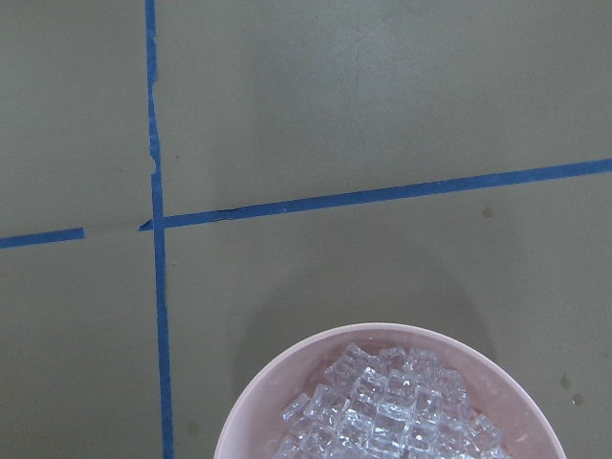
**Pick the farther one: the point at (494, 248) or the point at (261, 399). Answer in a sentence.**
For the point at (494, 248) versus the point at (261, 399), the deeper object is the point at (494, 248).

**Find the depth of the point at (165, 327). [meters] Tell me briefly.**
The point at (165, 327) sits 0.379 meters from the camera.

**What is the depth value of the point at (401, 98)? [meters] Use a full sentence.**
The distance between the camera and the point at (401, 98) comes out to 0.371 meters.

